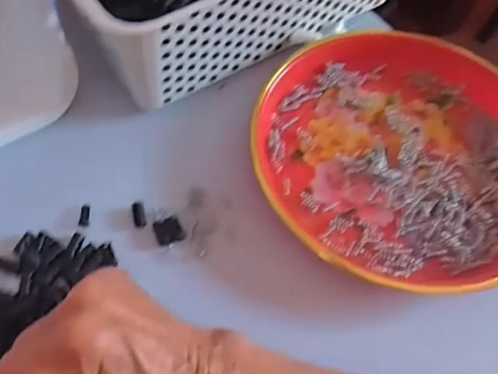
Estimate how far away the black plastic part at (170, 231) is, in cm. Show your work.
Endpoints: (155, 235), (181, 226)
Physical size ~ 2.0 cm
Size in pixels = sqrt((181 - 155)**2 + (235 - 226)**2) = 28 px
Focal length ~ 470 px
Depth = focal length * physical size / size in pixels = 470 * 2.0 / 28 = 33.6 cm
